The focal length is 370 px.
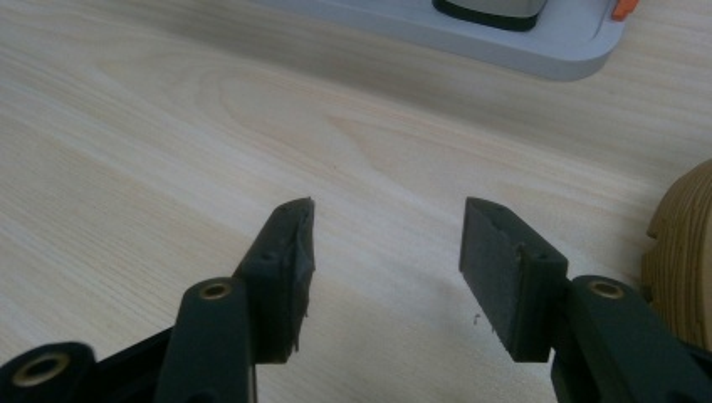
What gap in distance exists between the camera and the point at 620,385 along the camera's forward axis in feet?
0.160

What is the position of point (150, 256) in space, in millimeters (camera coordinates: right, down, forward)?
(-92, 24, 164)

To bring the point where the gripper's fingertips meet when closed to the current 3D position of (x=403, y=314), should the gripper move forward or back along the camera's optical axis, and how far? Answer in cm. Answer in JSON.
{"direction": "forward", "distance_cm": 2.6}

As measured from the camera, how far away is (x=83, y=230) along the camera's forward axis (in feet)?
0.571

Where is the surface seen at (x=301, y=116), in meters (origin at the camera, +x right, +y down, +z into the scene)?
(-0.027, -0.042, 0.182)

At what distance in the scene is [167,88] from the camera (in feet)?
0.670

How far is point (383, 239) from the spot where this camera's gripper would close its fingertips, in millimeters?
40

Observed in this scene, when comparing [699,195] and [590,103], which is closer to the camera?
[699,195]

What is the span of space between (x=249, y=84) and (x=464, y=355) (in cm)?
16.5

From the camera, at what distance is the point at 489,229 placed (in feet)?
0.280

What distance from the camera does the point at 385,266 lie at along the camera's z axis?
14.7 cm

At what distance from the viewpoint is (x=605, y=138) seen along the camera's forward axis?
0.154 meters

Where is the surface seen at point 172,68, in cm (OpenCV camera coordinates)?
(-10.6, -7.8, 21.0)

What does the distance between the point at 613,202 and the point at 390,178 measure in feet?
0.293

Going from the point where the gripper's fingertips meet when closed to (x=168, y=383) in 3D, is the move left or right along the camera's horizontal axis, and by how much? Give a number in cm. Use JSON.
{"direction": "left", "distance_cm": 3.3}

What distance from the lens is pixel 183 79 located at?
0.205 metres

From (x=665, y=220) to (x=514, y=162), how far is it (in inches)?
2.20

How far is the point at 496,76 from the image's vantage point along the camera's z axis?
175mm

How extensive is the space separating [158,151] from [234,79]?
55 millimetres

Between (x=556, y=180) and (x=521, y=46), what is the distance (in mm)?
65

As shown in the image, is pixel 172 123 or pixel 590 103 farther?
pixel 172 123

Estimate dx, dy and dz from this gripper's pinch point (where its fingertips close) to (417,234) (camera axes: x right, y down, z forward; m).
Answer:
(0.017, 0.007, 0.038)

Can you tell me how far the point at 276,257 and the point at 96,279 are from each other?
0.454ft

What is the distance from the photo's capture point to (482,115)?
16.7 cm

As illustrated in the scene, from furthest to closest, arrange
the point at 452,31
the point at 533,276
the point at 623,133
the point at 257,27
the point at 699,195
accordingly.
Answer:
the point at 257,27 → the point at 452,31 → the point at 623,133 → the point at 699,195 → the point at 533,276

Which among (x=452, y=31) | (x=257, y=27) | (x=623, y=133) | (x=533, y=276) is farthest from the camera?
(x=257, y=27)
